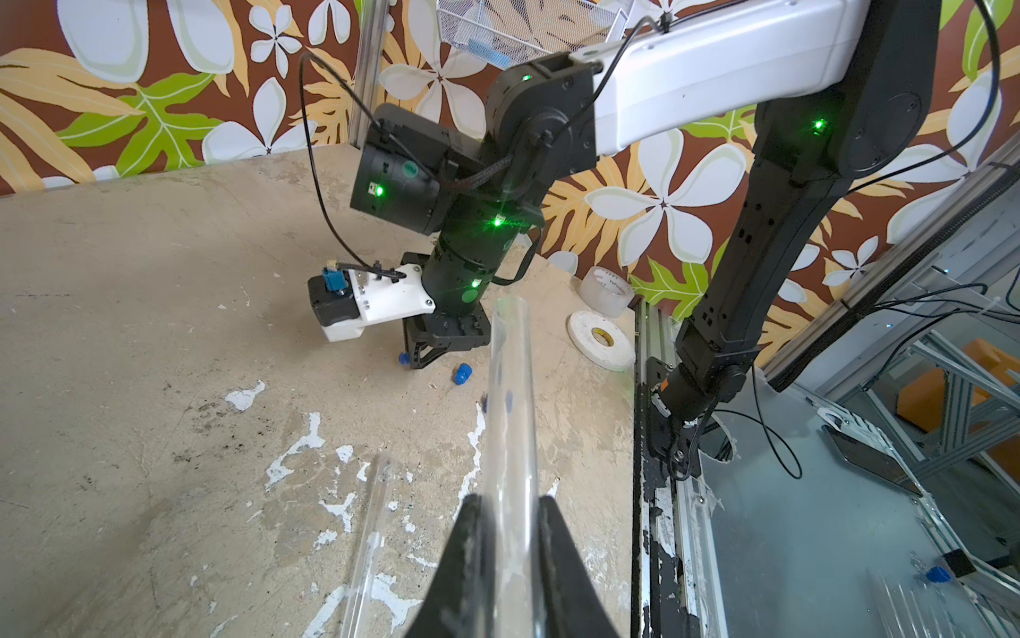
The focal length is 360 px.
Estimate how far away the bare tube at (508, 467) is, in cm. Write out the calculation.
Real size ≈ 1.3 cm
Edges: (483, 468), (536, 466)
Size in pixels = √((536 − 483)² + (468 − 466)²) = 53 px
Depth = focal length × real size / size in pixels = 360 × 1.3 / 53 = 8.8 cm
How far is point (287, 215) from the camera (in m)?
0.512
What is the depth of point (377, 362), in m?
0.389
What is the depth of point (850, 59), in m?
0.238
